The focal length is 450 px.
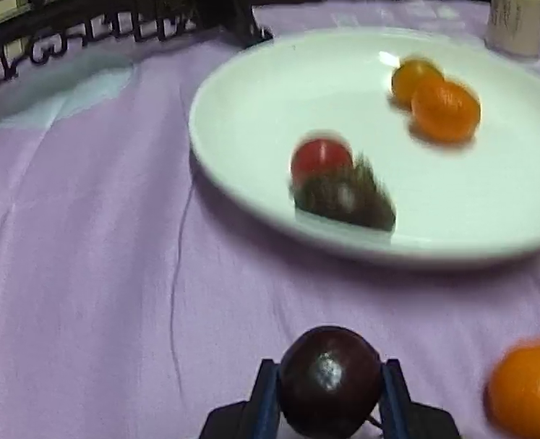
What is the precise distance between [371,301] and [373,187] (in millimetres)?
50

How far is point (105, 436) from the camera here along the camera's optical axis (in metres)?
0.15

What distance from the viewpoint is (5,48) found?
0.32 meters

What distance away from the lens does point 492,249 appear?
0.16 m

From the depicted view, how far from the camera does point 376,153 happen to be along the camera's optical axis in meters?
0.26

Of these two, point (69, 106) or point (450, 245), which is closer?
point (450, 245)

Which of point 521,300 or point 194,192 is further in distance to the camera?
point 194,192

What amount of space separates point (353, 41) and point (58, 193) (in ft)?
0.82

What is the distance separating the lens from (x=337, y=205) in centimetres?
18.4

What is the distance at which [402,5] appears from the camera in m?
0.52

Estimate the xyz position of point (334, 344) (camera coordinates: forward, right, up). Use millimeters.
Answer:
(107, 16, -31)

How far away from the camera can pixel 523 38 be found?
0.39 m

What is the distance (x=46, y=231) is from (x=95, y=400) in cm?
11.9

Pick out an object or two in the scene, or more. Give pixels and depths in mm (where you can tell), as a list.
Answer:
- dark plum (330, 393): 99 mm
- white plate (530, 219)

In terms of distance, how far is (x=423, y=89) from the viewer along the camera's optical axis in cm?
25.7

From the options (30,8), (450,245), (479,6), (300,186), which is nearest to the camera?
(450,245)

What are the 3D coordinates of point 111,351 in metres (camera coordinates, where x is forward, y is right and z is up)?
(0.175, -0.069, -0.054)

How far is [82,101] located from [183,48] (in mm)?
124
